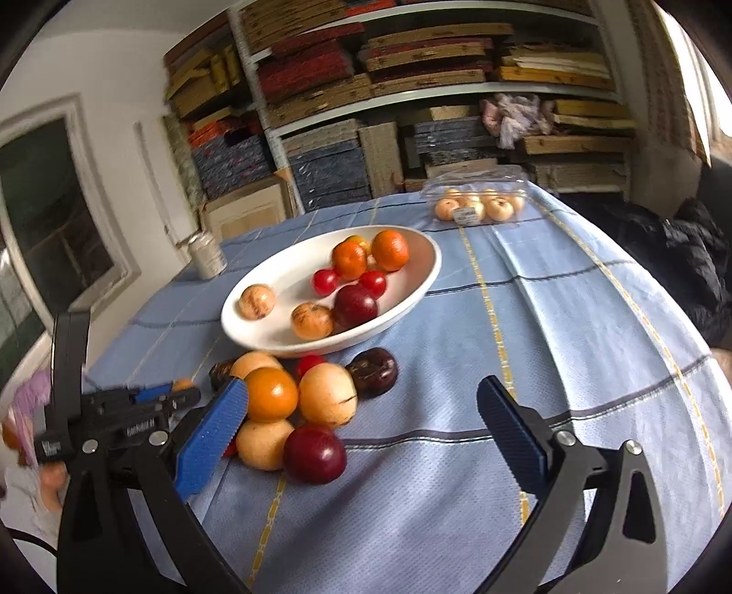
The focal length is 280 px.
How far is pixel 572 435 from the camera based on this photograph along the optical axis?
0.199ft

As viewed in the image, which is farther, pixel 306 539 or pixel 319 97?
pixel 319 97

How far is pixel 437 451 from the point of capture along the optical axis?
0.502 ft

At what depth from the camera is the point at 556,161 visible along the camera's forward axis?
0.952 m

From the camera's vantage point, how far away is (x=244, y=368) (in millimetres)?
205

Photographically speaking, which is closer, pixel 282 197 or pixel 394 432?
pixel 394 432

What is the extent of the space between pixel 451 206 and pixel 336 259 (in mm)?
234

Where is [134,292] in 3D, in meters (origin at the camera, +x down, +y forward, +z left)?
(-0.045, 1.092, 1.160)

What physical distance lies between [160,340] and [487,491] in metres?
0.469

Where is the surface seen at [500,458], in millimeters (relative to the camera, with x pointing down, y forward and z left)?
(95, 135, -84)

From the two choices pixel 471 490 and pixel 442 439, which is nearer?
pixel 471 490

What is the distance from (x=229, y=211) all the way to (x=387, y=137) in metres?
0.939

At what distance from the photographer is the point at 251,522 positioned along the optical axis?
0.133 meters

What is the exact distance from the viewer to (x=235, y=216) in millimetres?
1408

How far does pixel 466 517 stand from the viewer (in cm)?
11.2

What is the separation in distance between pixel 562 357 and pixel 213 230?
1.722 meters

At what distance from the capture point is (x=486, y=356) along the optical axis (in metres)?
0.205

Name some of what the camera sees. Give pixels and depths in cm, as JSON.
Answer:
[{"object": "white oval dish", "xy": [247, 320], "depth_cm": 31.2}, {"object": "white can", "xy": [208, 254], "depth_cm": 49.8}]
